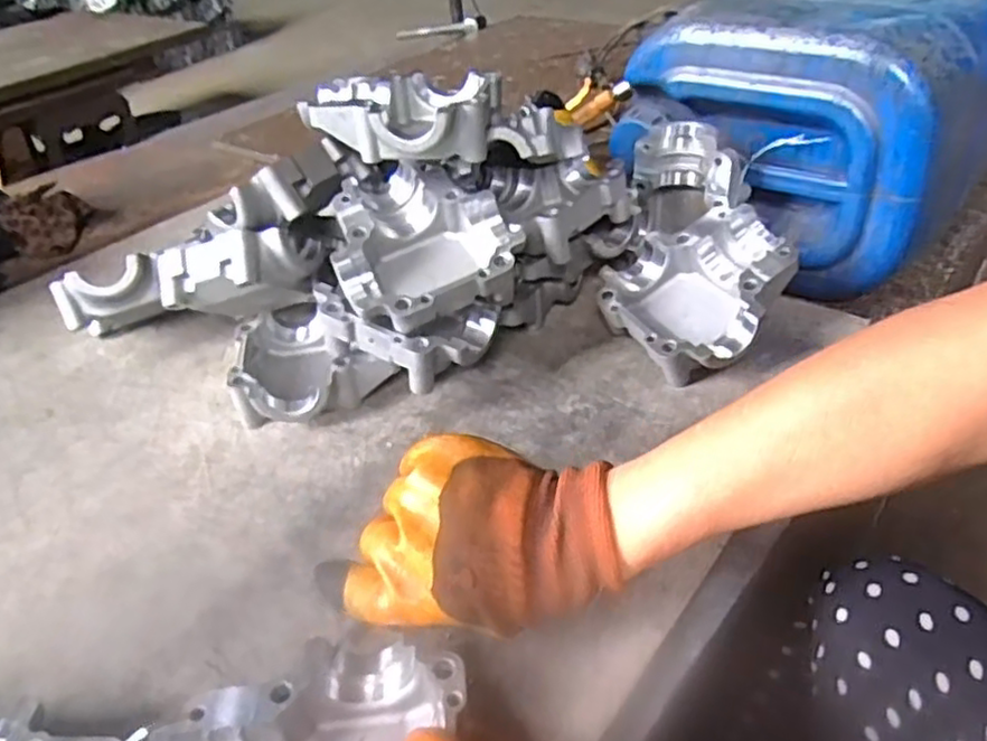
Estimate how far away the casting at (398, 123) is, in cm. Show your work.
Edge pixels: (296, 107), (499, 107)
Physical size ≈ 16.2 cm
Apparent size = 499 - 296 = 203 px
Focal length ≈ 750 px
Depth = focal length · physical size / apparent size = 750 · 16.2 / 203 = 59.9 cm
